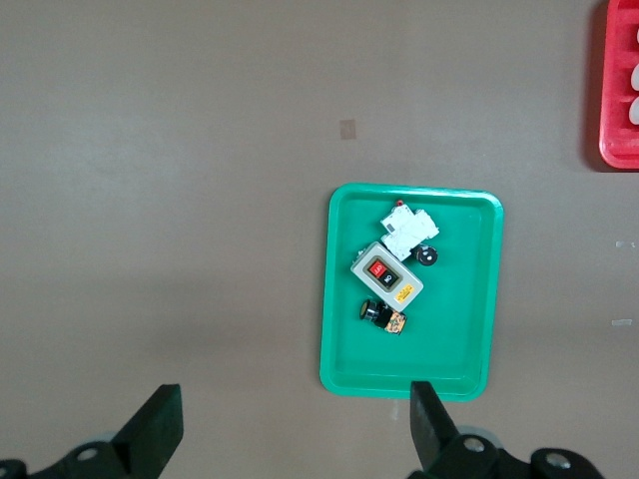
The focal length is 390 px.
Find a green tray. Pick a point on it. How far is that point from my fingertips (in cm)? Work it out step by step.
Where the fingertips would meet: pixel (298, 390), depth: about 16.4 cm
Green tray: pixel (339, 298), depth: about 61.5 cm
Ahead = object depth - fingertip depth = 61.5 - 16.4 = 45.1 cm
Right of the fingertips: about 3.8 cm
Down from the fingertips: about 2.5 cm
Straight-line distance = sqrt(ahead^2 + right^2 + down^2) = sqrt(45.1^2 + 3.8^2 + 2.5^2) = 45.3 cm
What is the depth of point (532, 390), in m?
0.63
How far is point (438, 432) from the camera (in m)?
0.11
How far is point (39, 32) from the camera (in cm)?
58.6
